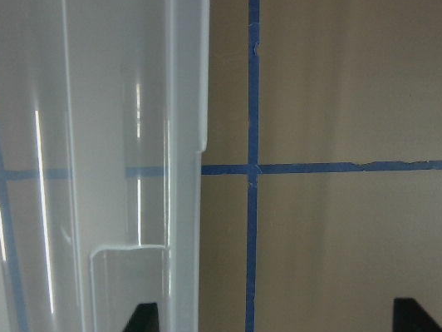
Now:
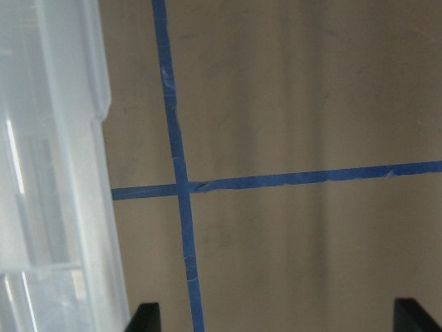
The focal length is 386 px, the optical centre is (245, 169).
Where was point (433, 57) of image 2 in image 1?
[223, 76]
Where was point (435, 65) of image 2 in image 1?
[225, 83]
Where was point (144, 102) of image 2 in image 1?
out of view
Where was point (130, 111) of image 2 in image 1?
out of view
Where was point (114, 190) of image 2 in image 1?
out of view
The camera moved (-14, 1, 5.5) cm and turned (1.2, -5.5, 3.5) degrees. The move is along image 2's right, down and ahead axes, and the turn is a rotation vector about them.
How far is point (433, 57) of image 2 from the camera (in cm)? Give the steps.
Match in image 1: (223, 76)
Lens distortion: small
With the camera's turn undone = (223, 76) rotated by (-1.2, 5.5, -3.5) degrees = (255, 85)
Parallax in x = 255 - 433 = -178 px
Pixels from centre = 255 - 245 = 10 px
Depth = (focal length * move right - pixels from centre * move ahead) / parallax = (386 * (-14) - 10 * 5.5) / (-178) = (-5404 - 55) / (-178) = -5459 / (-178) = 30.7 cm
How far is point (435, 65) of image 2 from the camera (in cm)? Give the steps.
Match in image 1: (225, 83)
Lens distortion: small
With the camera's turn undone = (225, 83) rotated by (-1.2, 5.5, -3.5) degrees = (257, 92)
Parallax in x = 257 - 435 = -178 px
Pixels from centre = 257 - 245 = 12 px
Depth = (focal length * move right - pixels from centre * move ahead) / parallax = (386 * (-14) - 12 * 5.5) / (-178) = (-5404 - 66) / (-178) = -5470 / (-178) = 30.7 cm
